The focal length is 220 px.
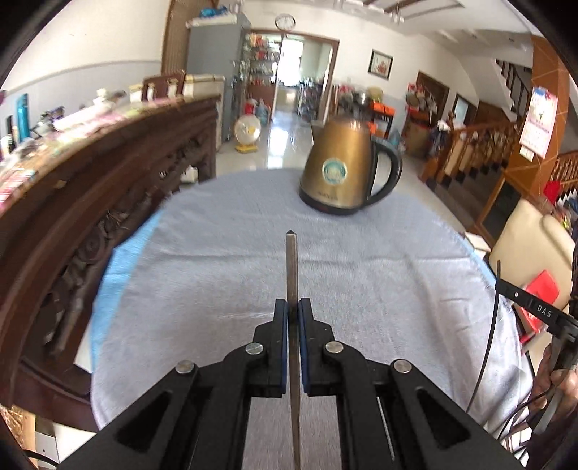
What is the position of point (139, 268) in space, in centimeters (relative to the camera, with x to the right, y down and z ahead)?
(-23.2, 3.1, 29.0)

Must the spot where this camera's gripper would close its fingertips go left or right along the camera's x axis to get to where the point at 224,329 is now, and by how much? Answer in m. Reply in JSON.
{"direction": "left", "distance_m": 0.080}

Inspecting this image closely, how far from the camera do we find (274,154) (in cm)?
246.3

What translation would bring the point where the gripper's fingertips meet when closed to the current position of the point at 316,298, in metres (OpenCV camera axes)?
(0.041, 0.038, 0.184)

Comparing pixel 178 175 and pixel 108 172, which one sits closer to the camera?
pixel 108 172

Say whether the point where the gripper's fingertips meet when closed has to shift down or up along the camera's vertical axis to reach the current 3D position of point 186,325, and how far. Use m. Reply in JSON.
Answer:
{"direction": "down", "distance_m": 0.063}

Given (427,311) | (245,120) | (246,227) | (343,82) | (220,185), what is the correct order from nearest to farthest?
1. (427,311)
2. (246,227)
3. (220,185)
4. (245,120)
5. (343,82)

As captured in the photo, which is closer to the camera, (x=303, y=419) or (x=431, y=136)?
(x=303, y=419)

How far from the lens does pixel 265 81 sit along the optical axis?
11.200ft

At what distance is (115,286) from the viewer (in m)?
0.253

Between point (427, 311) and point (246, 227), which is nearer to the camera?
point (427, 311)

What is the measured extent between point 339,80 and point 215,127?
4.100 metres

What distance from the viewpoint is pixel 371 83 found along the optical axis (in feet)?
11.041

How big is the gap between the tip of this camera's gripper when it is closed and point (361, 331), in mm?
199

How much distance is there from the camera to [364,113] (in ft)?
11.292

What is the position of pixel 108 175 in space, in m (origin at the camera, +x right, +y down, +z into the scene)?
(-0.280, -0.114, 0.247)

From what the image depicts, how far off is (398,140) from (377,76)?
1.494 meters

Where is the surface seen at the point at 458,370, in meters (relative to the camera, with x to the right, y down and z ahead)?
(0.272, 0.194, 0.234)

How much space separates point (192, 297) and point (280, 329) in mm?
230

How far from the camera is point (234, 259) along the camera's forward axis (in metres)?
0.346

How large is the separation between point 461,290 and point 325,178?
0.389 meters

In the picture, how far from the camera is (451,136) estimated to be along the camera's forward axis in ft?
7.046

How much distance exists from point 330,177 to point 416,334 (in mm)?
336

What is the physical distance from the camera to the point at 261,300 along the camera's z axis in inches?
11.74

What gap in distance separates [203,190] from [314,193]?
0.258 m

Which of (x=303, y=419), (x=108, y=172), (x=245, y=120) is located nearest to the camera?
(x=303, y=419)

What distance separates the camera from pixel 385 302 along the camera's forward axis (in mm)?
323
